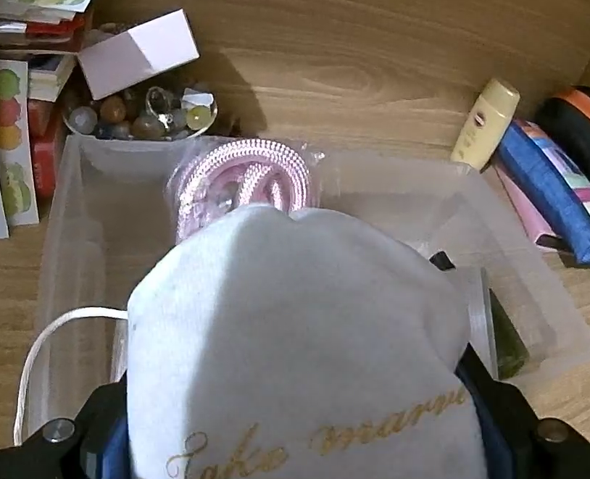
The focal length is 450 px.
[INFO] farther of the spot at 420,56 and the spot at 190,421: spot at 420,56
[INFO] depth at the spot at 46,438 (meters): 0.071
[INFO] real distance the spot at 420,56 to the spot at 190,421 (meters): 0.382
